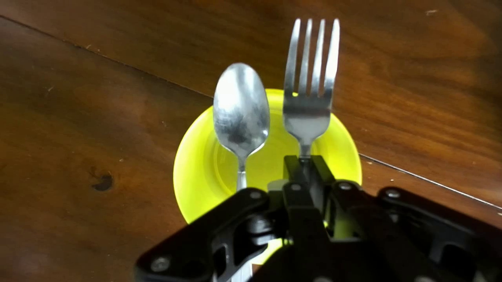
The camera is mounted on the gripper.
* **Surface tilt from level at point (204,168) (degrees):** 77
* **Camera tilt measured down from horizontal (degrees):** 75
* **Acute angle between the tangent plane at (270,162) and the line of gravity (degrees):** 89
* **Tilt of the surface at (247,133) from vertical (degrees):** 81
